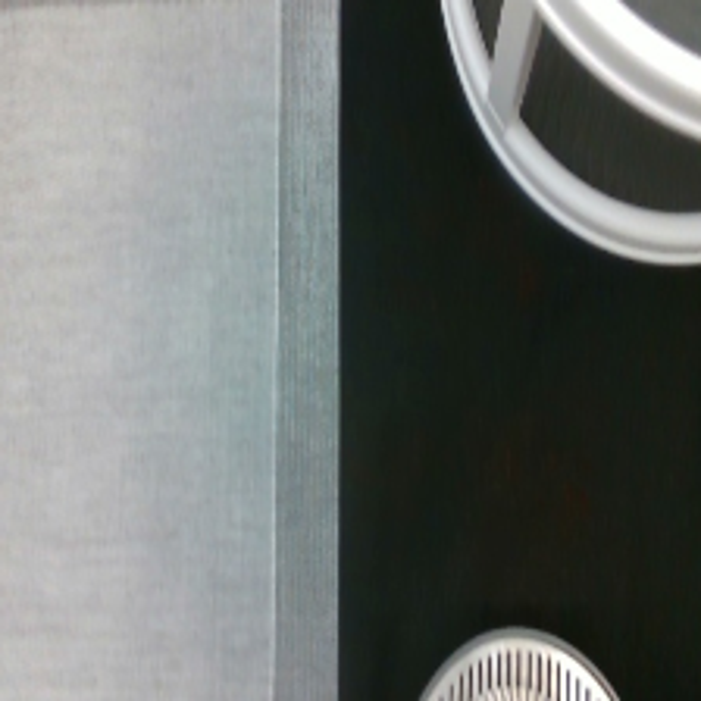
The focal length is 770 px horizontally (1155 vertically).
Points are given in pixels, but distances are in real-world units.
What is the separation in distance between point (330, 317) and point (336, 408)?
1.62 inches

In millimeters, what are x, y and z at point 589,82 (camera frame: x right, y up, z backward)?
(147, 115, -499)

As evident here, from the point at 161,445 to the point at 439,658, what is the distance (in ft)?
0.670

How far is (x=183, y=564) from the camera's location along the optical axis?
50.4cm

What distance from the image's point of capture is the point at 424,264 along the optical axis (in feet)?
1.684

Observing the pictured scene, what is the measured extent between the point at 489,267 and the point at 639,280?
0.315ft

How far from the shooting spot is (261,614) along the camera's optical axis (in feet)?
1.633

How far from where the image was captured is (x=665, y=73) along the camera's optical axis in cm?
33.5

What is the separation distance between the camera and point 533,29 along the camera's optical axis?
39.1 centimetres

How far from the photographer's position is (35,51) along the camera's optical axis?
54.7 centimetres

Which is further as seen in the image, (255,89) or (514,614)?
(255,89)

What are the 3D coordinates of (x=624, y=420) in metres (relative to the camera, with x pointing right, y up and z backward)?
(0.168, -0.030, -0.494)

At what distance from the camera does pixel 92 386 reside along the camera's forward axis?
52.0 centimetres

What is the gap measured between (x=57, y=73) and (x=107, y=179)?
6.4 centimetres

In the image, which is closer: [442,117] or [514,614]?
[514,614]

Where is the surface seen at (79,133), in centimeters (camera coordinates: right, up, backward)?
(-19.6, 10.1, -53.9)

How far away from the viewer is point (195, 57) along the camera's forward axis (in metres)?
0.540

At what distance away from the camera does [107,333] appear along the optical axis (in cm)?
52.3

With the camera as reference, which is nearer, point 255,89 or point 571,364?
point 571,364

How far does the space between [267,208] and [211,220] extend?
3.9cm

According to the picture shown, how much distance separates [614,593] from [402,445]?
14.6 centimetres
